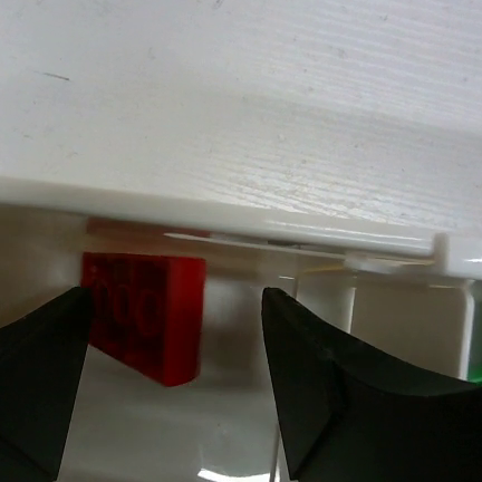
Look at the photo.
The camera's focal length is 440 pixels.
Input: Give me the side offset to the red block at (x=146, y=310), measured from the fingertips. I need it in mm. Return JSON. Positive means right.
Output: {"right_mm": -9}
